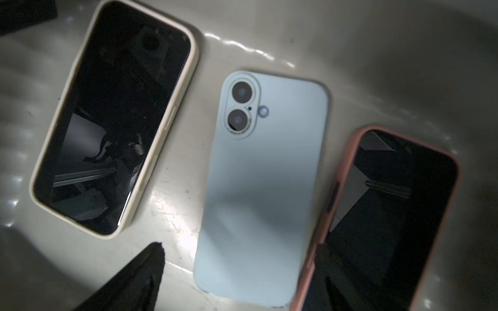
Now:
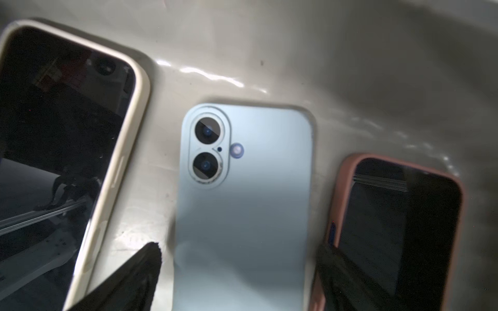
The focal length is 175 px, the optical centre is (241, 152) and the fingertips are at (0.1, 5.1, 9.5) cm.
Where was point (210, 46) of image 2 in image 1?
[252, 23]
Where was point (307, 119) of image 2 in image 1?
[325, 91]
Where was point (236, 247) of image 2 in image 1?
[255, 189]
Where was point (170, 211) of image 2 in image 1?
[204, 157]
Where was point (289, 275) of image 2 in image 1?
[295, 224]
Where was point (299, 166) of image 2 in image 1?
[313, 130]
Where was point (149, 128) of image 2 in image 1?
[194, 88]
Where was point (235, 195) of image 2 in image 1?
[258, 146]
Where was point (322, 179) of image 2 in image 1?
[332, 145]
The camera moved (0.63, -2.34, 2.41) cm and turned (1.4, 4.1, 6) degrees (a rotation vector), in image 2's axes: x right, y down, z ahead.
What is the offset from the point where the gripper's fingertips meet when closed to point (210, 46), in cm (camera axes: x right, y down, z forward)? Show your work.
In image 1: (252, 23)
Lens distortion: small, but non-square pixels can throw off triangulation
Depth ≈ 8.3 cm
Right of the camera ≈ -1.5 cm
Down from the camera ≈ -4.7 cm
Offset = (right, down, depth) − fingertips = (-1.5, -4.7, 8.3) − (0.1, 5.1, 9.5) = (-1.6, -9.8, -1.2) cm
Between the fingers? no
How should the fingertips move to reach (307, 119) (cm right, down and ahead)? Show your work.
In image 1: (325, 91)
Lens distortion: small, but non-square pixels can throw off triangulation
Depth ≈ 9.9 cm
Right of the camera = (x − centre x) × depth / focal length = (307 − 241) × 9.9 / 175 = 3.7 cm
Down from the camera = (y − centre y) × depth / focal length = (119 − 152) × 9.9 / 175 = -1.9 cm
Offset = (right, down, depth) − fingertips = (3.7, -1.9, 9.9) − (0.1, 5.1, 9.5) = (3.6, -7.0, 0.4) cm
Between the fingers? no
